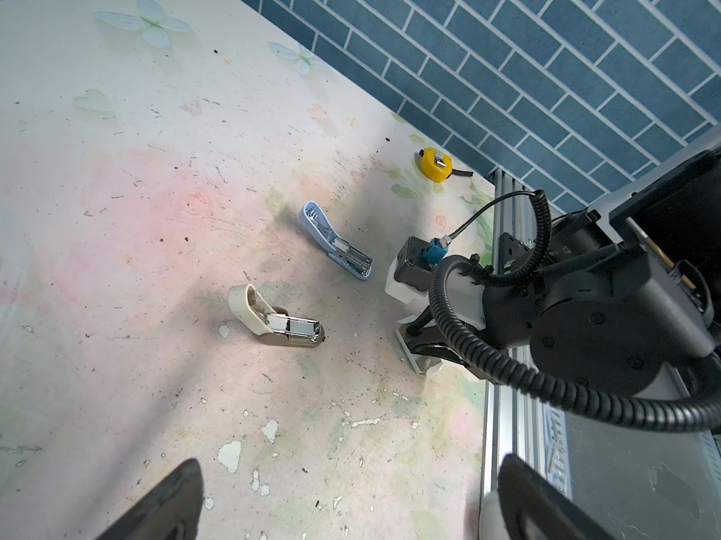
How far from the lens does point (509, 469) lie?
8.3 cm

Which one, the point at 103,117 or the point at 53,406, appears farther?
the point at 103,117

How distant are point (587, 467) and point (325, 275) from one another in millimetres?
409

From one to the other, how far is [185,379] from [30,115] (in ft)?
0.976

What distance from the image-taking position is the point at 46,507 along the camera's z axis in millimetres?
172

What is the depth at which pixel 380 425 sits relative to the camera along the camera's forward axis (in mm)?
295

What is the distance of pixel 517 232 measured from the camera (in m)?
0.609

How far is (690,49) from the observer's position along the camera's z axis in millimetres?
518

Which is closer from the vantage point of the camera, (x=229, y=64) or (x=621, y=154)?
(x=229, y=64)

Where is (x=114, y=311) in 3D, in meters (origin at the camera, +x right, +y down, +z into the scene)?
(-0.207, 0.032, 0.244)

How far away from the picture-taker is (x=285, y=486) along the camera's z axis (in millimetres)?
234

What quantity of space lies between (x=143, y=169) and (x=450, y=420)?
42.2 cm

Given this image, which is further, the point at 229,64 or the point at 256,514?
the point at 229,64

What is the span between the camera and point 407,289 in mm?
254

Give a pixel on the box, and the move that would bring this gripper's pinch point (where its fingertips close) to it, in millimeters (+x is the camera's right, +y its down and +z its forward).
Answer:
[415,358], offset (66, 39, 255)

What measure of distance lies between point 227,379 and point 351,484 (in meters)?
0.140

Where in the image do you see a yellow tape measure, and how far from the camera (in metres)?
[433, 163], 0.557 metres

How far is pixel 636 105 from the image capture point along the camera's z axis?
0.577 m

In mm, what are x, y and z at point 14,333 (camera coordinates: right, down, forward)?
(-254, 43, 209)
